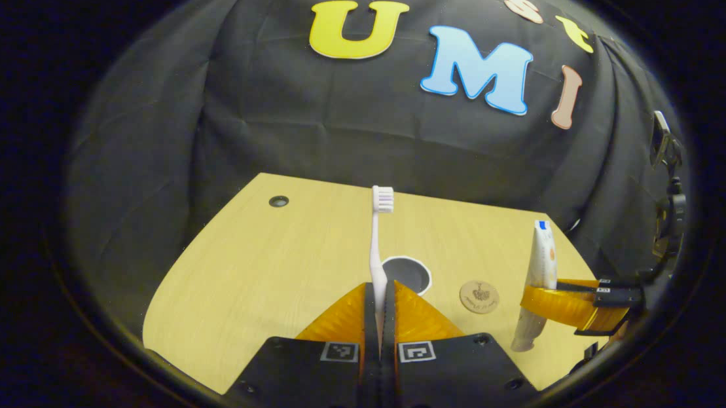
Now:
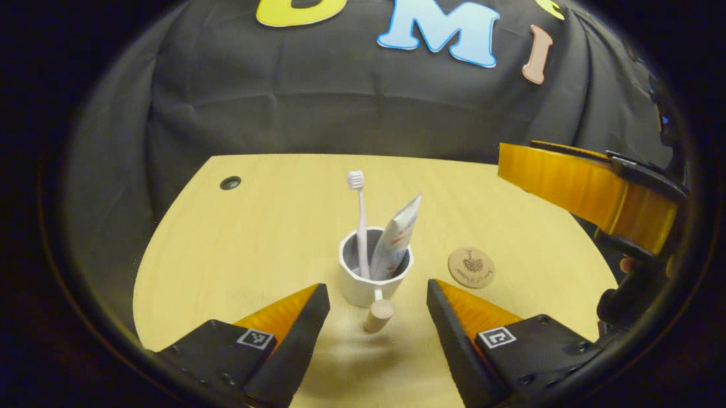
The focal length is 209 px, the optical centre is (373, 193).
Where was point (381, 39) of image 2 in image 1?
[424, 83]
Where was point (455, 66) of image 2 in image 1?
[489, 113]
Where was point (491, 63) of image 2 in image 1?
[522, 110]
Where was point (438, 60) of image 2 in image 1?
[474, 107]
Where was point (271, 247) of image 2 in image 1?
[308, 266]
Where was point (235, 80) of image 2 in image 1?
[287, 105]
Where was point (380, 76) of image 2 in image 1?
[422, 119]
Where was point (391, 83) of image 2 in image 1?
[431, 127]
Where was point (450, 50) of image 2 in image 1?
[486, 97]
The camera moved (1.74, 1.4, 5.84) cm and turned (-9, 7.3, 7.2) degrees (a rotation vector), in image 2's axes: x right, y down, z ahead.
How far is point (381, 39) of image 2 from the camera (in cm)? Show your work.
Match in image 1: (424, 83)
Lens distortion: too large to triangulate
Estimated depth ≈ 46.0 cm
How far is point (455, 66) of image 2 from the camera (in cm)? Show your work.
Match in image 1: (489, 113)
Lens distortion: too large to triangulate
Estimated depth ≈ 53.6 cm
